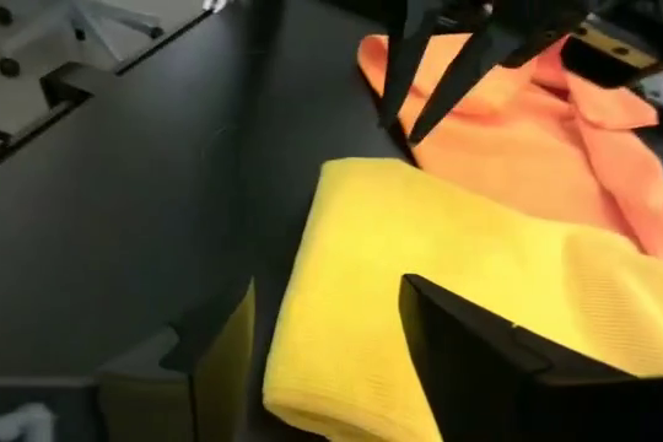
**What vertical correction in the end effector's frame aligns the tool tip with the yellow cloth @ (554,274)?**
40 mm down.

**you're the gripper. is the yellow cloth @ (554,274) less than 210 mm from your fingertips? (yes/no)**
Yes.

